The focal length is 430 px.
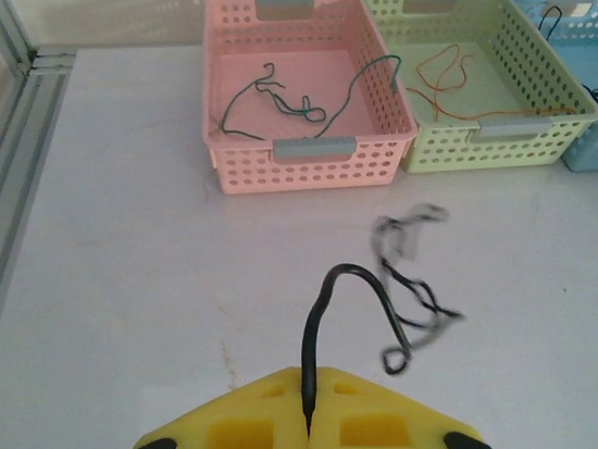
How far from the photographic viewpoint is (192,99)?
1.853 feet

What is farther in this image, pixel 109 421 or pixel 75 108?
pixel 75 108

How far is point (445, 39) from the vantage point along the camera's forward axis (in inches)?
25.93

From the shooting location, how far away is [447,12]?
626 mm

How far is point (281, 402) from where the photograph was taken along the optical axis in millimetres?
75

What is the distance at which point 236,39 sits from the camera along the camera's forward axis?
23.81 inches

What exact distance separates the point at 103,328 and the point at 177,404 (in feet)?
0.319

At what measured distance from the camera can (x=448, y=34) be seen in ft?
2.142

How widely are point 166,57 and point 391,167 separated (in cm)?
37.9

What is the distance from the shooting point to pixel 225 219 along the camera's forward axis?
44.9 cm

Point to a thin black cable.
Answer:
[329, 285]

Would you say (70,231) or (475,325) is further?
(70,231)

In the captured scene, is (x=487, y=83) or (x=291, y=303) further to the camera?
(x=487, y=83)

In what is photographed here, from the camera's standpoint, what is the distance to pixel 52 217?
1.446 ft

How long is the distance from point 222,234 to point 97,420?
0.195 meters

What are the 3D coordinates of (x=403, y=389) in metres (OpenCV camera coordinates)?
(0.087, 0.137, 0.351)

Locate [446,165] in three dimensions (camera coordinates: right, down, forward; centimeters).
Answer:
(16.8, -6.7, 48.7)

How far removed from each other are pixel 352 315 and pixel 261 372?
0.315 ft
